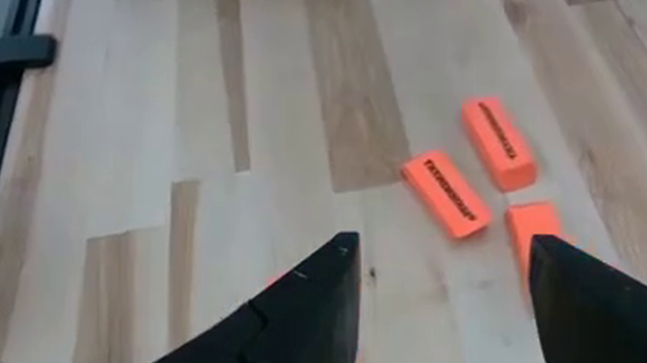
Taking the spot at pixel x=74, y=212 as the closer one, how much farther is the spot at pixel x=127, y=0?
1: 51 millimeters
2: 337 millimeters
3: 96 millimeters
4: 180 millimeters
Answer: 3
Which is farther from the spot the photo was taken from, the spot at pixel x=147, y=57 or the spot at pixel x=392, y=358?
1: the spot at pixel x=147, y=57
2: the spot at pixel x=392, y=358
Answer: 1
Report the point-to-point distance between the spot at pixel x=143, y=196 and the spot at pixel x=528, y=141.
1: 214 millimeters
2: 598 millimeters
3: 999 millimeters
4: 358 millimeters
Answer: 1
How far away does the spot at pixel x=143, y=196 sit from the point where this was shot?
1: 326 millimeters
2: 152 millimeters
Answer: 1
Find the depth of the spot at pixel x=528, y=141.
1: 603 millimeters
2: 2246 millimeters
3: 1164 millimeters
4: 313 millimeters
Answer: 4
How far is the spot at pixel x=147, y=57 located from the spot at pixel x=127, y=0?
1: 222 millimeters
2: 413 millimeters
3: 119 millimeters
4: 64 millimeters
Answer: 4
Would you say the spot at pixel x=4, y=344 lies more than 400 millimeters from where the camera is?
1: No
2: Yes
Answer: 1
